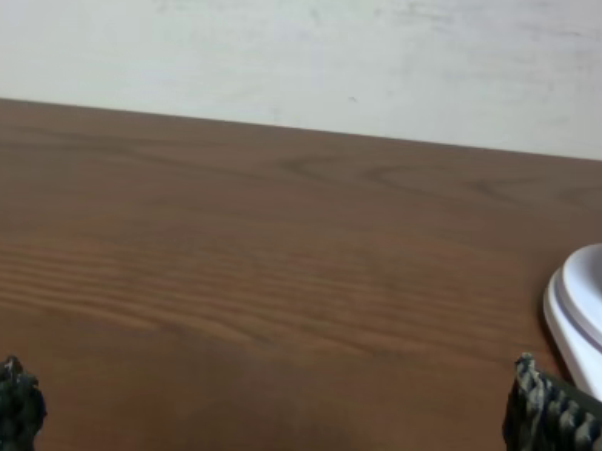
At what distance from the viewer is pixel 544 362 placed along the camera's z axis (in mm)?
326

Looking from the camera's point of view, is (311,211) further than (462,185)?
No

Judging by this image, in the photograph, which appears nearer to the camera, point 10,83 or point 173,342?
point 173,342

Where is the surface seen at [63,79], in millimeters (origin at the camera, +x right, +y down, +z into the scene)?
(-287, -177, 587)

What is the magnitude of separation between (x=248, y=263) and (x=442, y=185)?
0.241 m

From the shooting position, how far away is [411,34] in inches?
21.34

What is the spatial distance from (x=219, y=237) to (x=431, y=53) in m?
0.323

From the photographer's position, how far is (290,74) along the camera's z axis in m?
0.571

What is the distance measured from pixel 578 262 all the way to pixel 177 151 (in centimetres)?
38.1

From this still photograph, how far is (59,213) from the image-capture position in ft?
1.351

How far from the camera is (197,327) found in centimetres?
32.0

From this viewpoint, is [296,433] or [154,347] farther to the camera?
[154,347]

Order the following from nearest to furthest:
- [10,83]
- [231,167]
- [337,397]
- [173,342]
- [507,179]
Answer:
[337,397]
[173,342]
[231,167]
[507,179]
[10,83]

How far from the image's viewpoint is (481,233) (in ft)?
1.479

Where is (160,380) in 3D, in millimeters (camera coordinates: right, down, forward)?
(-80, 89, 283)

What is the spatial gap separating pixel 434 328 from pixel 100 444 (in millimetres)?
217

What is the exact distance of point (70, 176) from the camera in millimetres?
465

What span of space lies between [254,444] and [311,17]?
0.439 m

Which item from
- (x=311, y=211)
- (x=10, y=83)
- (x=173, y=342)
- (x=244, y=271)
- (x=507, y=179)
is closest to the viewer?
(x=173, y=342)

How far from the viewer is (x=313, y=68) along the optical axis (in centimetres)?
56.6

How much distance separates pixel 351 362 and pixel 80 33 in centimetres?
48.5

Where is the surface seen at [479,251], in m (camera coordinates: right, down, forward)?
(0.148, 0.022, 0.425)

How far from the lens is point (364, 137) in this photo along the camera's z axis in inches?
23.76
